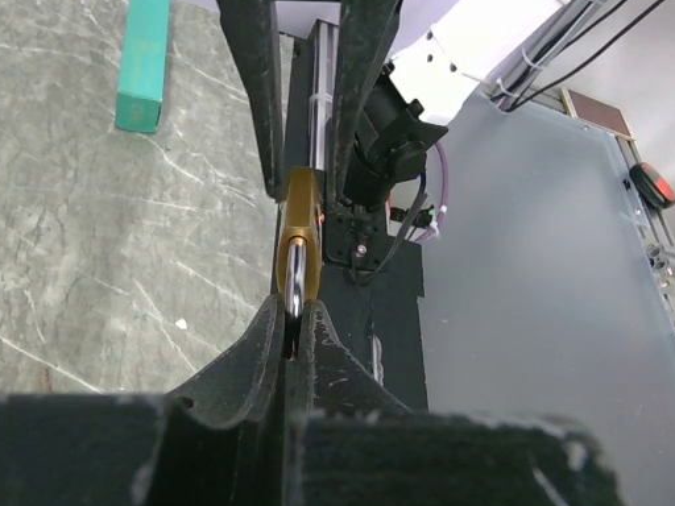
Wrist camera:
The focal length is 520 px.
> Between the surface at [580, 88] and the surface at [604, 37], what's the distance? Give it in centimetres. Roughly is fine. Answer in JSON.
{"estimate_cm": 16}
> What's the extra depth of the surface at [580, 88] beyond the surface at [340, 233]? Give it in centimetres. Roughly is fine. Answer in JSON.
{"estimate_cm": 39}
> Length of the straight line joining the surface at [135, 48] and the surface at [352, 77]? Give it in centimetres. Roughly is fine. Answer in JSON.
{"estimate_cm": 42}
